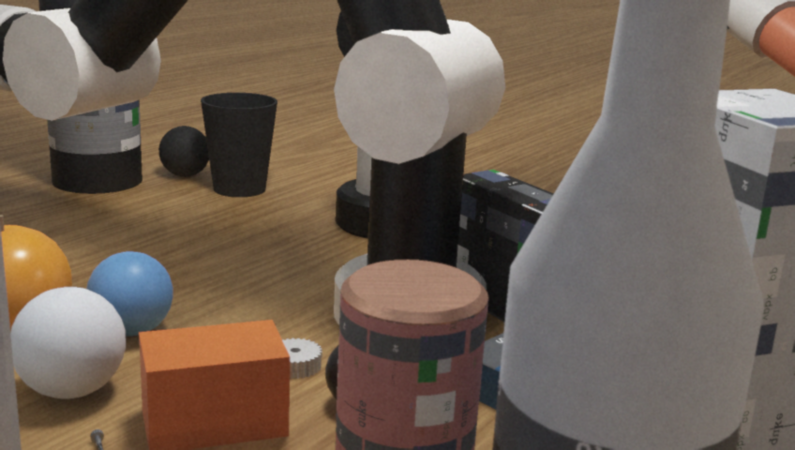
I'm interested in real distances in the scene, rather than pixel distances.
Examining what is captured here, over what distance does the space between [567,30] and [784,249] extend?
1871mm

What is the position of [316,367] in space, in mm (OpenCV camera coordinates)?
(-52, 92, 612)

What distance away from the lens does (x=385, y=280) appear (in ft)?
1.58

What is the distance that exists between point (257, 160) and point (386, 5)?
363 millimetres

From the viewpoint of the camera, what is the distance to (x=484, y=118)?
0.65 meters

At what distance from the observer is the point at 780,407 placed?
47.1 cm

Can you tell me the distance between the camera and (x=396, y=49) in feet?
1.94

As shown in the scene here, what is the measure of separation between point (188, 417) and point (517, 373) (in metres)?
0.28

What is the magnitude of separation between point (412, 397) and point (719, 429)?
0.20 m

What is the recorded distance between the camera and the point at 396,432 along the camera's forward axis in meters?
0.47

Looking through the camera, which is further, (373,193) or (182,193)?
(182,193)

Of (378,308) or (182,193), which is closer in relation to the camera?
(378,308)

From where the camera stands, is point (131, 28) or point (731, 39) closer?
point (131, 28)

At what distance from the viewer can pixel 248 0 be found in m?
2.46

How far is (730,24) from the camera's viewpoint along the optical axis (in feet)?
2.52

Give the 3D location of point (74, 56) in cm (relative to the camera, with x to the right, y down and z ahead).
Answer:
(-24.3, -12.7, 71.9)

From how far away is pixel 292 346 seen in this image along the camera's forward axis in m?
0.62
